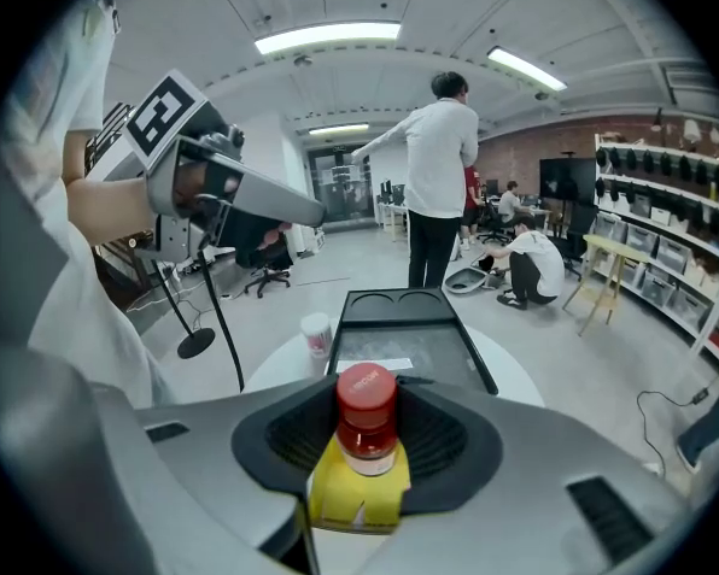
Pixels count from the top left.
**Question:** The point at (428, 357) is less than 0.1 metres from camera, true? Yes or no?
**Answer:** no

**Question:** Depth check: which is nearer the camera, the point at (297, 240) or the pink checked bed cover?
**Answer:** I'd need a view that shows the pink checked bed cover, and this one doesn't.

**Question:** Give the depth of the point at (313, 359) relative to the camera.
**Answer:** Somewhere near 0.342 metres.

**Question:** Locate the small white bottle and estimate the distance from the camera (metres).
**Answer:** (319, 338), 0.309 metres

